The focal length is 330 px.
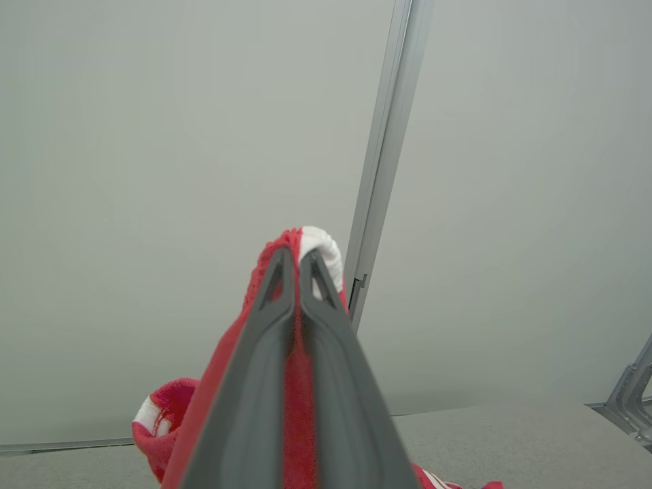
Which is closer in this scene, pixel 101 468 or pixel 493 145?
pixel 101 468

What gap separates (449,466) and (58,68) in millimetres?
716

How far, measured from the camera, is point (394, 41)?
439 mm

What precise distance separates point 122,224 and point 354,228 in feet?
1.114

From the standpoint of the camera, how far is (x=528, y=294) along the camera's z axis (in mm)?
693

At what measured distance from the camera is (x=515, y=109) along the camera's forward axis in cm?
51.9

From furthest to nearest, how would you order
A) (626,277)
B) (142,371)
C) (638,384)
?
(638,384)
(626,277)
(142,371)

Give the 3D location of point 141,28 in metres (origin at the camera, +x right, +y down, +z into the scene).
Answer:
(-0.210, -0.247, 0.354)

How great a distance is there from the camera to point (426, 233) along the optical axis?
0.573 metres

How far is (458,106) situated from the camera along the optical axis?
0.494 m

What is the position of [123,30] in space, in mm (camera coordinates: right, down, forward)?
(-229, -243, 350)

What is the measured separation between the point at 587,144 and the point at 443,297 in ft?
1.185

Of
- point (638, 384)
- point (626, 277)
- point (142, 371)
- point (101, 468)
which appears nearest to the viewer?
point (101, 468)

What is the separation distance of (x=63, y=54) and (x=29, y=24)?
0.043m

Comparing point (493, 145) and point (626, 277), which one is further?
point (626, 277)

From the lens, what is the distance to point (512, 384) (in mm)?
801

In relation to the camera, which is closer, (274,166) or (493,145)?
(274,166)

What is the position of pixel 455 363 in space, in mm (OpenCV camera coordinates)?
(271, 250, 723)

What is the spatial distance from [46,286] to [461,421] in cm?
67.4

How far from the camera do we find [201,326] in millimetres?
535

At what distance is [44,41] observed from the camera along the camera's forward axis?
331 mm

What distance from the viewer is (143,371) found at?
0.528 m

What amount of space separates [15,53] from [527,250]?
2.677 ft
